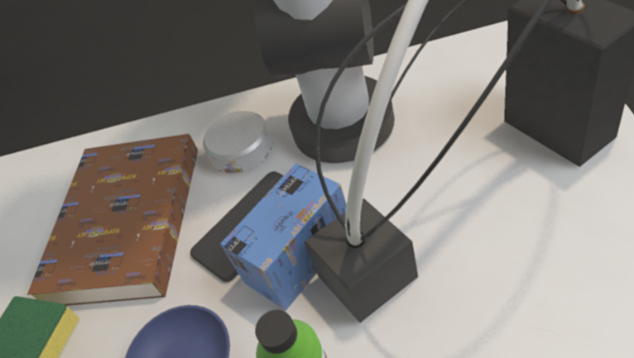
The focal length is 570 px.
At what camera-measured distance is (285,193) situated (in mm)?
576

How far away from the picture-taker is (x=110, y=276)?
0.62 metres

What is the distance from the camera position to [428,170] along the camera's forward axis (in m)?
0.40

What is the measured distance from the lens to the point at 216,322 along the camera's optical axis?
1.854ft

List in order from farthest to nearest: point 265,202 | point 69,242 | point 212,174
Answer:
1. point 212,174
2. point 69,242
3. point 265,202

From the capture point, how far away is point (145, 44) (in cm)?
230.7

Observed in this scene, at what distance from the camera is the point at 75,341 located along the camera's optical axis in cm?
60.9

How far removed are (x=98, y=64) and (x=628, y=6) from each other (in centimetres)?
191.6

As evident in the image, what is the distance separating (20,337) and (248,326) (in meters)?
0.24

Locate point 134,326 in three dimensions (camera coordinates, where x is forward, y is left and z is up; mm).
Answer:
(606, 195, -157)

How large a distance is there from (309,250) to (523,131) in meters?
0.29

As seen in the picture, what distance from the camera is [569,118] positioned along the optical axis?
0.58 m

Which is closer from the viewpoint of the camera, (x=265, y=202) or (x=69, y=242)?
(x=265, y=202)

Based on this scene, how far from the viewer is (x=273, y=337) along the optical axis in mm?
422

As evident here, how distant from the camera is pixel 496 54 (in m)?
0.76

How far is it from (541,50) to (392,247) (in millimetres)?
242

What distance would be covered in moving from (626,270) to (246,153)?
42.2cm

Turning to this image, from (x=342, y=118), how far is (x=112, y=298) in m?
0.33

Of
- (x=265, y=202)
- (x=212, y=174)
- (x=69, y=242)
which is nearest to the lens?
(x=265, y=202)

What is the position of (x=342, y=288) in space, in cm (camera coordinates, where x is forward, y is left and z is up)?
(52.1, -2.3, -10.1)

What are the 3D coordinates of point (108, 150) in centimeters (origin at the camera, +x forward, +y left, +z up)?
(75.5, 27.7, 3.7)

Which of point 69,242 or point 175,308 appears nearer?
point 175,308

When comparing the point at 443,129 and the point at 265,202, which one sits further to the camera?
the point at 443,129
